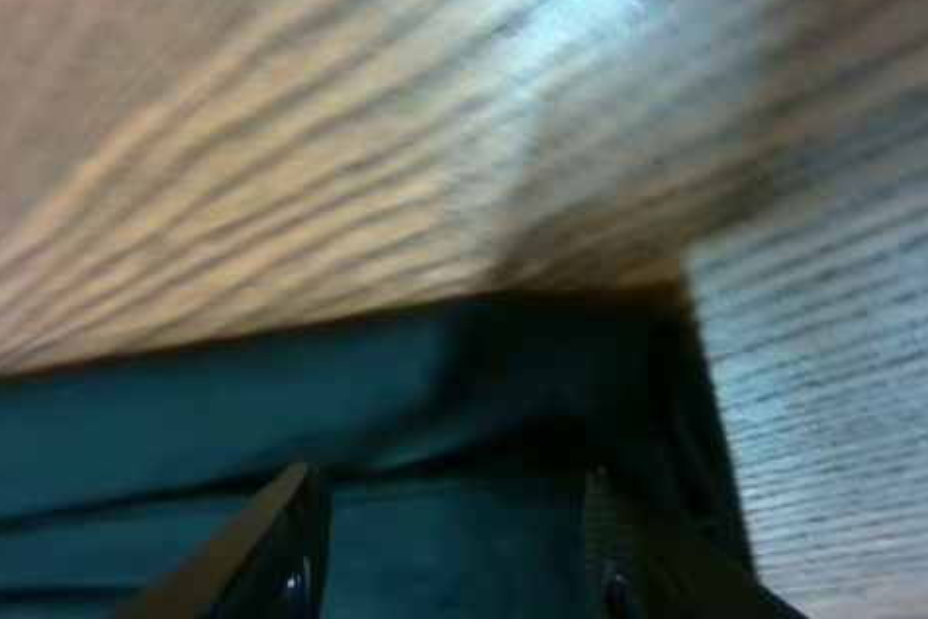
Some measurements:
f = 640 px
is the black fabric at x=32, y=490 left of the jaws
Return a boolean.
True
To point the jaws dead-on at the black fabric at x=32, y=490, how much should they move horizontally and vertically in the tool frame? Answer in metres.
Left 0.153 m, down 0.097 m.
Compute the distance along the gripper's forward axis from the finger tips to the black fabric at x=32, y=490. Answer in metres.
0.099 m.
